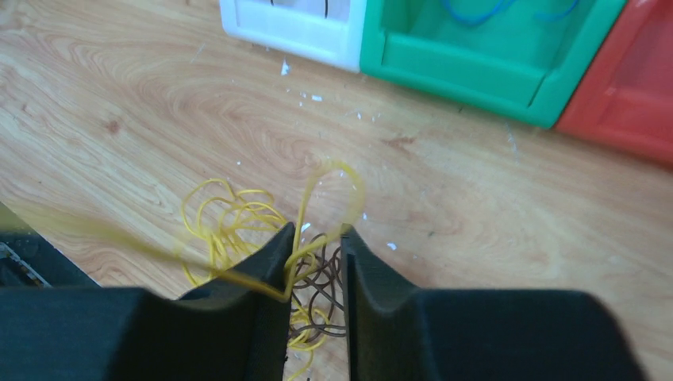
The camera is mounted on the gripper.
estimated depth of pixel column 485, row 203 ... 21.1 cm
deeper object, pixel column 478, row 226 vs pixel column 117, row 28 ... pixel column 117, row 28
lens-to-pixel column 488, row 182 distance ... 21.4 cm
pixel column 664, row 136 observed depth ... 16.4 cm
